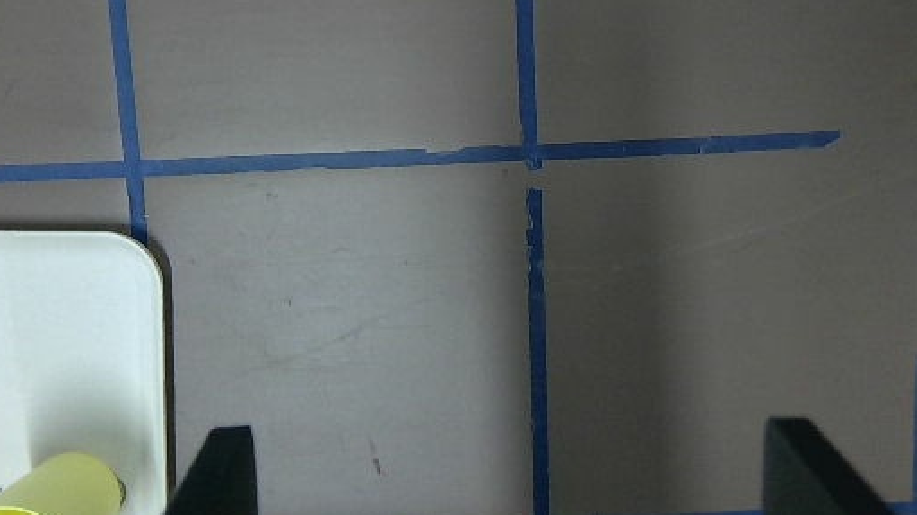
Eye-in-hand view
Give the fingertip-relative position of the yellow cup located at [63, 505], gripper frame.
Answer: Left by 22.4 centimetres / down by 17.7 centimetres / forward by 28.0 centimetres.
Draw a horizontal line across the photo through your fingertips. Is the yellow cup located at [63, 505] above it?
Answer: No.
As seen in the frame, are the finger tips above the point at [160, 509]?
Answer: Yes.
